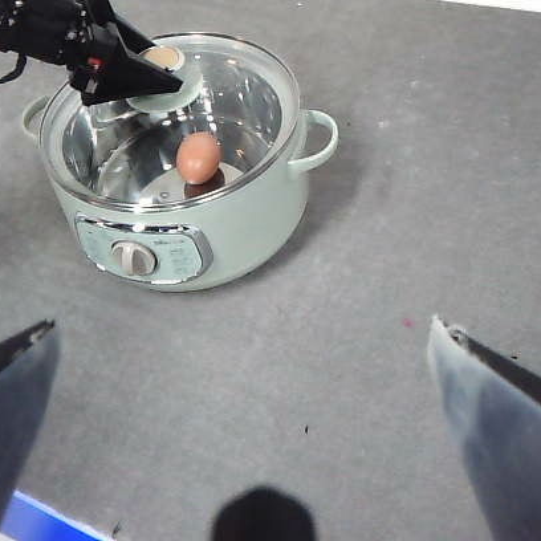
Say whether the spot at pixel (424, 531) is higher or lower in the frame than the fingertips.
Lower

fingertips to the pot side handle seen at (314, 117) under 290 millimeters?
Nope

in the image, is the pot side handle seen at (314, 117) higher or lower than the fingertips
Higher

